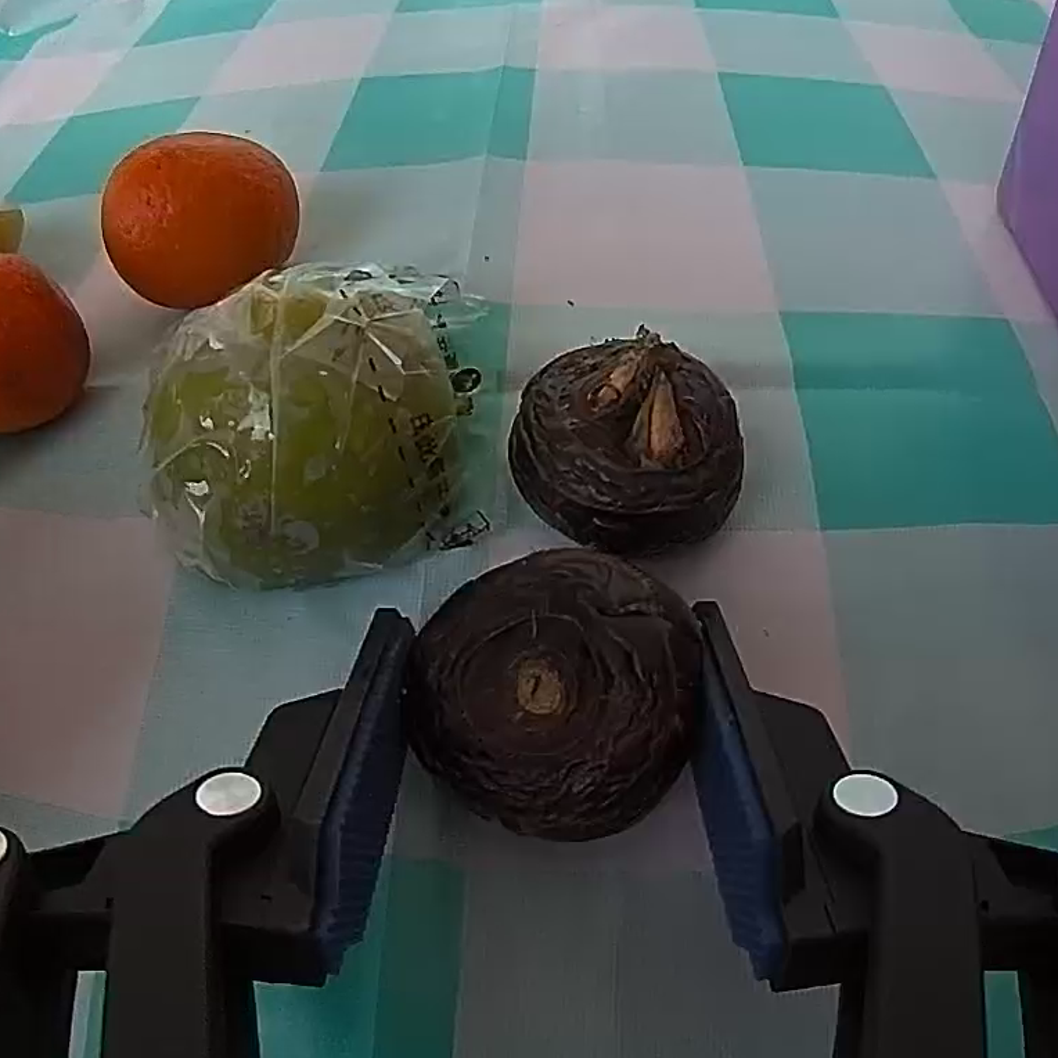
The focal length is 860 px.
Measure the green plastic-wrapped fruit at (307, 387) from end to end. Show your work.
Actual size ≈ 5.1 cm
Opposite edges: (294, 268), (328, 579)
Apparent size = √((328 - 294)² + (579 - 268)²) = 313 px
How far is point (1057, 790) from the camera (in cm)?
10.9
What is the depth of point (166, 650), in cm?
13.2
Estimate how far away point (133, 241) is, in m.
0.161
